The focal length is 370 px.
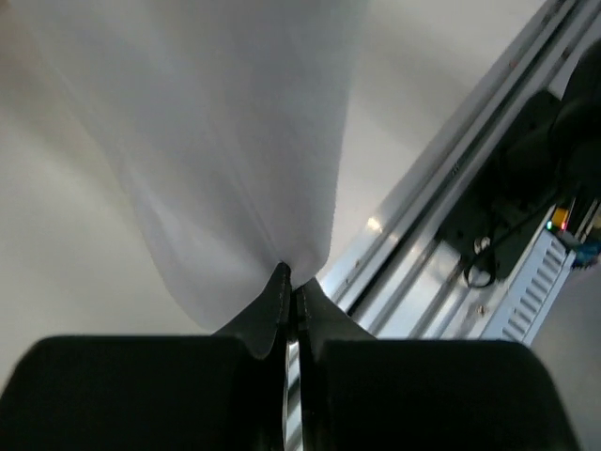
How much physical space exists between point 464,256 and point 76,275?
305mm

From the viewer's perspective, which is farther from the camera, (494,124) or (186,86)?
(494,124)

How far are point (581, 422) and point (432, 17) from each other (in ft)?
1.30

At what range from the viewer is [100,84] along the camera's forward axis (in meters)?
0.28

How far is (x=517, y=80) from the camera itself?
1.248 ft

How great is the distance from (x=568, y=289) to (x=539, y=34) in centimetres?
28.1

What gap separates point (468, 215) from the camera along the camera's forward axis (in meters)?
0.32

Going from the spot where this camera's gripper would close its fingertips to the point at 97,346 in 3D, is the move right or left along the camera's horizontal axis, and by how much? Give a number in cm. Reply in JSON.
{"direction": "left", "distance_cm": 1.8}

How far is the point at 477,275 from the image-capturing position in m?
0.31

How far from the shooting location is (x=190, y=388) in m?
0.03

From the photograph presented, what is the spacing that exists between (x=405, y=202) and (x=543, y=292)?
0.476 ft

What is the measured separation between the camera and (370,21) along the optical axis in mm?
359

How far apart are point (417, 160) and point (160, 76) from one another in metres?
0.23

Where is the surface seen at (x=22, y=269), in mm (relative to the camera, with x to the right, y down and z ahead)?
(-197, 28, 255)

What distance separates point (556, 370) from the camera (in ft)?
1.00

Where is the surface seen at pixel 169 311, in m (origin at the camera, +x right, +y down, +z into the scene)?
(-0.096, 0.060, 0.264)

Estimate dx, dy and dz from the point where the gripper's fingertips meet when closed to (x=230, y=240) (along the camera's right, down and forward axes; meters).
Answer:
(-0.049, -0.011, 0.114)

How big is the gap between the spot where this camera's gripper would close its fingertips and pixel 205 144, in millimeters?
166

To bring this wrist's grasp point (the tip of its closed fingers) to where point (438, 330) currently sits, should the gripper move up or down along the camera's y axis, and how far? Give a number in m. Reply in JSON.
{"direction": "down", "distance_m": 0.063}

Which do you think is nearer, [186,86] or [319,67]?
[186,86]

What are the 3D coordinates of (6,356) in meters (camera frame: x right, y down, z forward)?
(-0.197, 0.085, 0.241)

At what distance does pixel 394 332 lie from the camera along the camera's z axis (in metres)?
0.29

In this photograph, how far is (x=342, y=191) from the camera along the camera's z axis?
31.0 cm

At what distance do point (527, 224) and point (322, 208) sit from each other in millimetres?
188
